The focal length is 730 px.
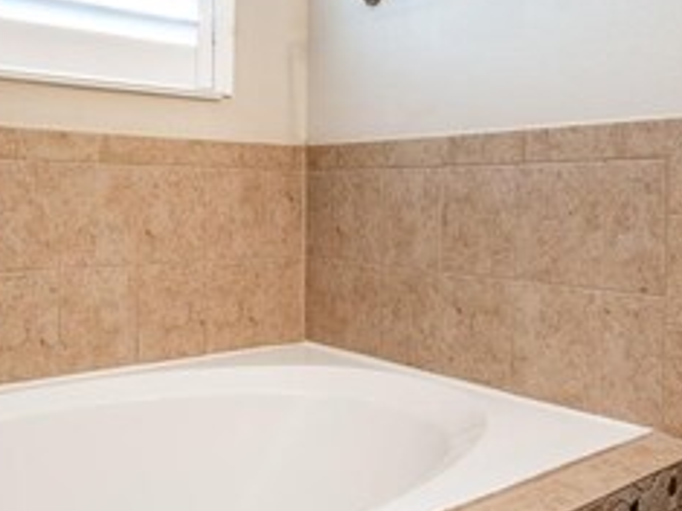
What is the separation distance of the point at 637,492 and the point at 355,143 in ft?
3.47

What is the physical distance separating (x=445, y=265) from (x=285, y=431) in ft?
1.70

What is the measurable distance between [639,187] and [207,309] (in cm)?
103

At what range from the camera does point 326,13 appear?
1971 mm

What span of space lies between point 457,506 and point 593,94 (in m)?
0.85

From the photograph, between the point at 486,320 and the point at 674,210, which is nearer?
the point at 674,210

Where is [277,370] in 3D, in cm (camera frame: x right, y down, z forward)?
(-16, 26, 172)

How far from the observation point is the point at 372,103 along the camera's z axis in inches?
73.4

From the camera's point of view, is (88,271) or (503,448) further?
(88,271)

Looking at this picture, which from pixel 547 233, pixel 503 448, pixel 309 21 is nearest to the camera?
pixel 503 448

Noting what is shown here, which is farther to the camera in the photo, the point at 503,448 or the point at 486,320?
the point at 486,320

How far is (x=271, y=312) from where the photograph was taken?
1.98m

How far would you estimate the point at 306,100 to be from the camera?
2.04 meters

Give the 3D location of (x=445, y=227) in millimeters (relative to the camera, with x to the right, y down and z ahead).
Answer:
(230, -70, 1700)

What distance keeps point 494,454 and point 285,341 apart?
0.90 metres

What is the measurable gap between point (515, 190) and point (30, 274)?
3.44ft

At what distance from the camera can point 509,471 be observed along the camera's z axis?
1144 millimetres

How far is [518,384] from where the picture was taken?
159cm

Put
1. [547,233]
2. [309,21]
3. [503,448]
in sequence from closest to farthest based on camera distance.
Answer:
1. [503,448]
2. [547,233]
3. [309,21]

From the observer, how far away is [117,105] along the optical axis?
165cm

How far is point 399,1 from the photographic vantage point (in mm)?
1789

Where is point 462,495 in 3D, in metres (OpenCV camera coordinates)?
(0.16, 0.32, 1.04)

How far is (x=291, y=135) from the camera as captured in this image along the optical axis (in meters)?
2.02
